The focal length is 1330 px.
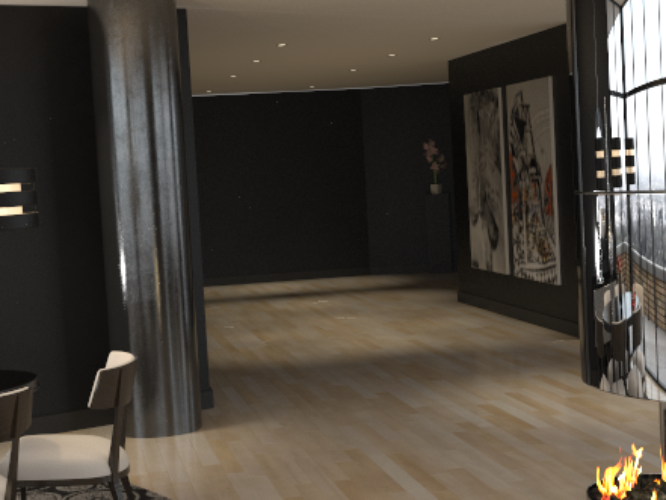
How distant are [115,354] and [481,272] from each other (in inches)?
338

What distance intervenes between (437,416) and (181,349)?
167cm

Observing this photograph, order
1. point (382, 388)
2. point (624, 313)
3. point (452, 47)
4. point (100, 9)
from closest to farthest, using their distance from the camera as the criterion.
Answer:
point (624, 313) < point (100, 9) < point (382, 388) < point (452, 47)

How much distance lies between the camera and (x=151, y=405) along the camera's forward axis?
820 cm

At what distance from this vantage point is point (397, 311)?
14.5 metres

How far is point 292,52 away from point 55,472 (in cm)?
775

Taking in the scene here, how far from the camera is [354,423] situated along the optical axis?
8342 millimetres

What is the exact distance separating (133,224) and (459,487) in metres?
2.76

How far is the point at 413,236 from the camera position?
64.1 feet

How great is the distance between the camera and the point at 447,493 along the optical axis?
6472mm

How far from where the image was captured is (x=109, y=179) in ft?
26.9

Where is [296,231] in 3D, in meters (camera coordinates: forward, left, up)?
(19.40, 0.53, 0.26)

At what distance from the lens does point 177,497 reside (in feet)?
21.8

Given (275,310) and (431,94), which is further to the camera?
(431,94)

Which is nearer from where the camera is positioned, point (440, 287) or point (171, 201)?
point (171, 201)

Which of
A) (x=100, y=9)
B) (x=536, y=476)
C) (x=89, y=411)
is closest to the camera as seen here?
(x=536, y=476)

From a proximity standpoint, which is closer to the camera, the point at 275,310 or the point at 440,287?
the point at 275,310

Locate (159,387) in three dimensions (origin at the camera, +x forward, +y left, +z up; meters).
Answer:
(8.21, 1.07, -0.85)

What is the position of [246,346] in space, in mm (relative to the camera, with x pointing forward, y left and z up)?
(12309, 798, -895)

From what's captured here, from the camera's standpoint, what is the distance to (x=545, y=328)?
12.5 meters

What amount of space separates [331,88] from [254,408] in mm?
10603

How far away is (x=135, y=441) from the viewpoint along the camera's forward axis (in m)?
8.12

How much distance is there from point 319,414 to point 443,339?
141 inches
